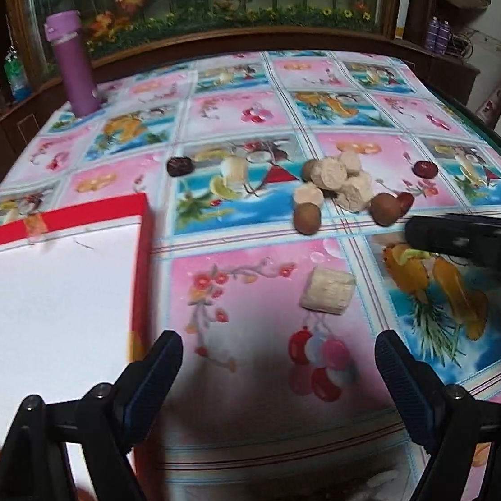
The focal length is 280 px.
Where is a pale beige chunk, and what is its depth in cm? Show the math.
Pixel: (329, 290)
Edges: (306, 286), (352, 295)
Apparent size = √((352 − 306)² + (295 − 286)²) = 47 px
Real size ≈ 2.7 cm
Distance from the camera = focal length × real size / apparent size = 280 × 2.7 / 47 = 16.1 cm
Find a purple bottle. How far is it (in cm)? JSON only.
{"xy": [429, 48], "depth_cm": 96.4}
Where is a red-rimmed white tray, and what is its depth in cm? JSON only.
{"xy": [46, 314], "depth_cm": 15.1}
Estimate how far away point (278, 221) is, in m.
0.211
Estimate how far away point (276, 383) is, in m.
0.143
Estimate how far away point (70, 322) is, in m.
0.151
